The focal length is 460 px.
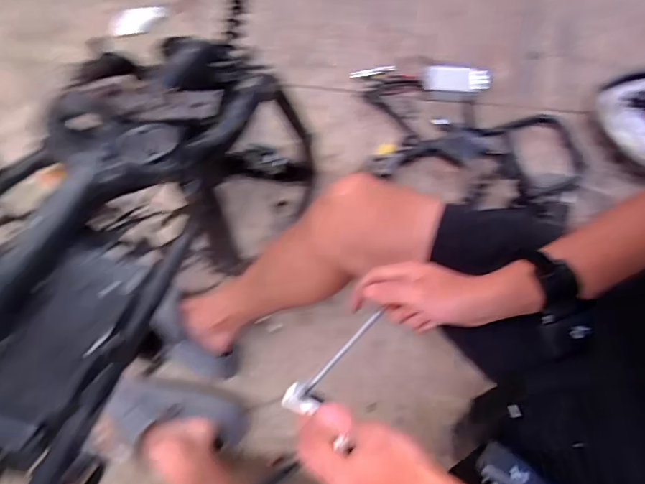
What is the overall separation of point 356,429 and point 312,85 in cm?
87.3

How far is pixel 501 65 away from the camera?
1052mm

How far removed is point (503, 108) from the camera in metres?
1.010

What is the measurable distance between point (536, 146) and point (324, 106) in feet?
1.507

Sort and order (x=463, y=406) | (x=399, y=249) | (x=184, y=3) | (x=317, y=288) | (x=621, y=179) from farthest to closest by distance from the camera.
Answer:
(x=184, y=3)
(x=621, y=179)
(x=463, y=406)
(x=317, y=288)
(x=399, y=249)

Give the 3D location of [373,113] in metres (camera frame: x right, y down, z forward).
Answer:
(0.113, -0.283, 1.020)

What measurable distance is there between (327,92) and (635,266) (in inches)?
30.89

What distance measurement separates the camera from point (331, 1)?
1.168 meters

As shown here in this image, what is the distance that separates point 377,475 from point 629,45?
44.43 inches

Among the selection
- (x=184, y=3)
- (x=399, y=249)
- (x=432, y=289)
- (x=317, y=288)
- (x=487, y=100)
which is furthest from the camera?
(x=184, y=3)

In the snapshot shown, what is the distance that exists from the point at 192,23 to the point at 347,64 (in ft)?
1.449

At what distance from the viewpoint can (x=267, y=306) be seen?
683 millimetres

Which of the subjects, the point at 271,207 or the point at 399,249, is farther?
the point at 271,207

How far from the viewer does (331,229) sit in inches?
21.10

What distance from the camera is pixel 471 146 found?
94.6 centimetres

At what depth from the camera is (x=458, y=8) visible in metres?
1.160

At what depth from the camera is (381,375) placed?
80.3 centimetres

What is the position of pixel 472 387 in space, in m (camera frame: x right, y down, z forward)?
(0.254, 0.245, 0.781)

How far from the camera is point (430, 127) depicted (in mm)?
967

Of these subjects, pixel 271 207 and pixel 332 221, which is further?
pixel 271 207

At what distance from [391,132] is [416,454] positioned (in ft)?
2.490

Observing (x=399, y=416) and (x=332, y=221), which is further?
(x=399, y=416)

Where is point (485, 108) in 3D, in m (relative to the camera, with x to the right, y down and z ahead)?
(0.356, -0.292, 1.009)
